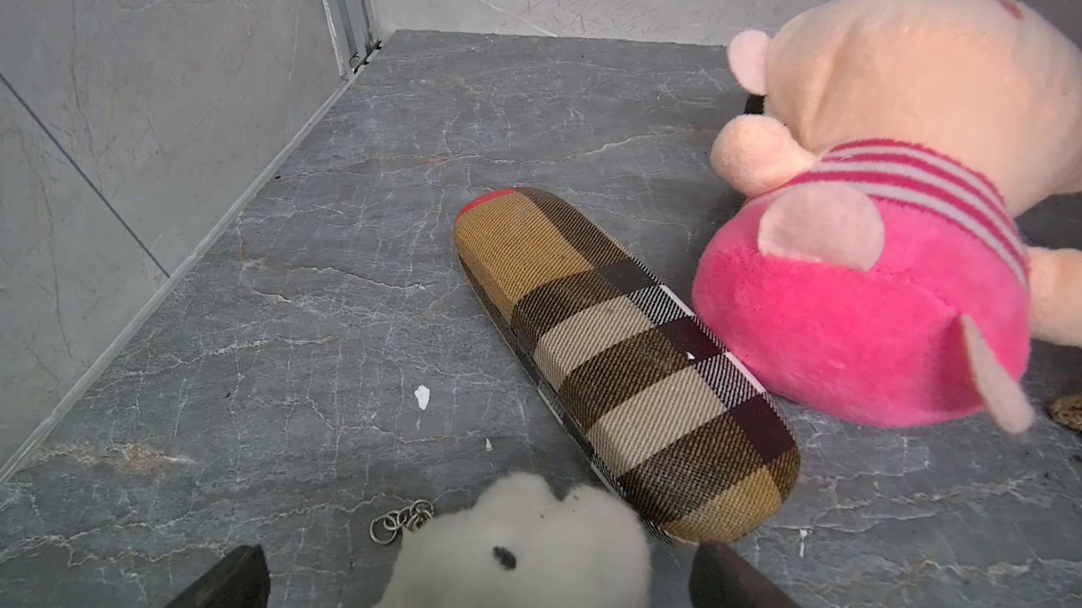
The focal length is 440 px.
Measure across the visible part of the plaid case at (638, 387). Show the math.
Actual span: about 15.2 cm
Endpoints: (467, 206), (764, 519)
Span in the image = sqrt((764 - 467)^2 + (519 - 206)^2) = 431 px
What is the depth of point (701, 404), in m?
0.134
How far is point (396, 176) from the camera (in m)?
0.277
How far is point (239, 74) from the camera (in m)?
0.324
